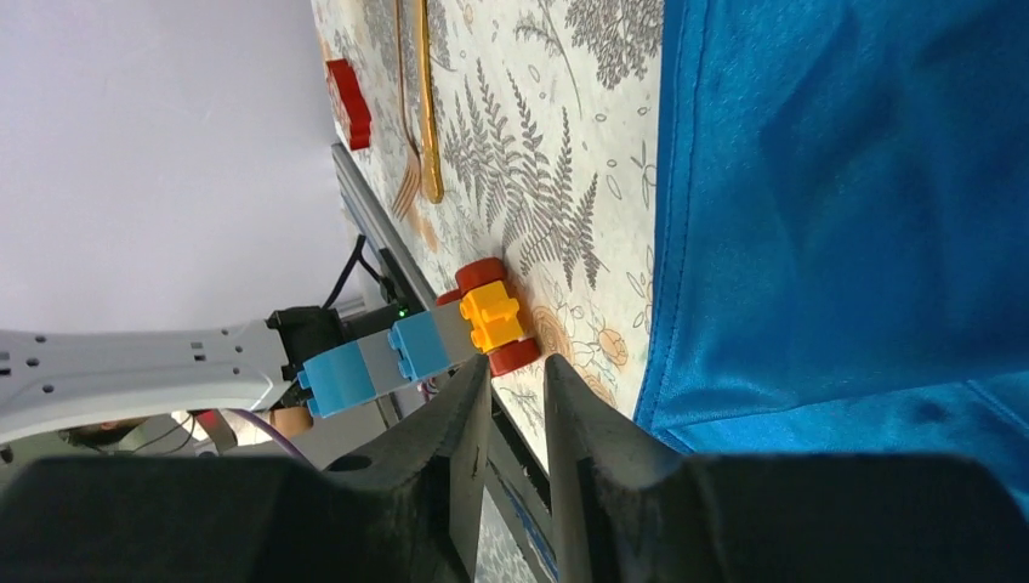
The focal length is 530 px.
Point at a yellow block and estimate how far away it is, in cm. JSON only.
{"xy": [487, 306], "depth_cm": 27.1}
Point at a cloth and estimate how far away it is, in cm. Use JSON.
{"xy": [841, 333], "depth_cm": 11.2}
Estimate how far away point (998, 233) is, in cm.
8.8
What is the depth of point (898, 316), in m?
0.101
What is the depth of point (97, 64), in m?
0.509
